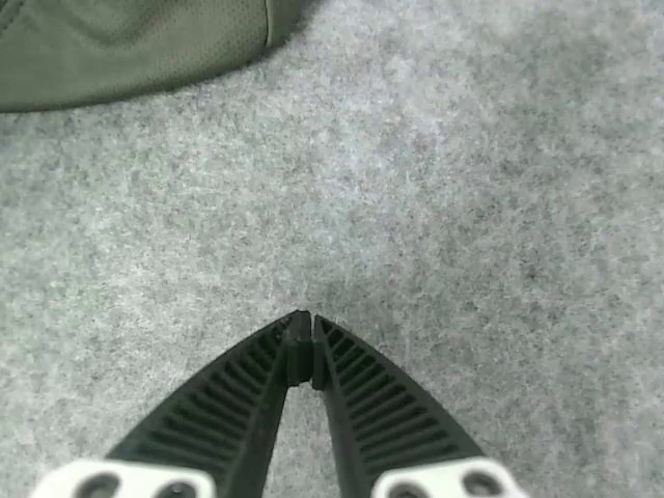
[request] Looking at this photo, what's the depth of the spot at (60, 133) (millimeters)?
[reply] ~147 mm.
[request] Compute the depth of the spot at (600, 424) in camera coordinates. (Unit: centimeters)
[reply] ~13.2 cm.
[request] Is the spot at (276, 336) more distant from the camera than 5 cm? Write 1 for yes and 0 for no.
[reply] 1
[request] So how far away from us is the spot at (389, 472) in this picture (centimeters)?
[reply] ~7.4 cm.
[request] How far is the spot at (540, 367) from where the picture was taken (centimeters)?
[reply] ~13.4 cm.
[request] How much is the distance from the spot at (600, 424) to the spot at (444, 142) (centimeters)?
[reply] ~9.2 cm.
